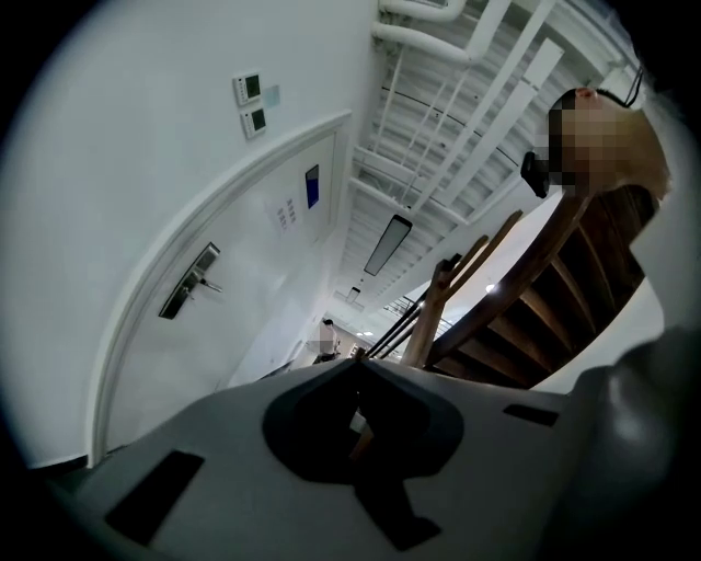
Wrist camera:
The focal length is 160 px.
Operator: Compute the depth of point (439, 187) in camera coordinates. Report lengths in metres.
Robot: 1.027
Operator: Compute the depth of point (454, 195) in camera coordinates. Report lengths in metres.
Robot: 1.007
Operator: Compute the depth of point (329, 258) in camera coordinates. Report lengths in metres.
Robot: 2.265
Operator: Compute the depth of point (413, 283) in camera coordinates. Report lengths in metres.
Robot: 2.410
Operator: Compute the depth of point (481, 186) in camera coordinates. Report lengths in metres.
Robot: 1.009
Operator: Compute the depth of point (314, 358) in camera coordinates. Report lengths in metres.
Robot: 3.550
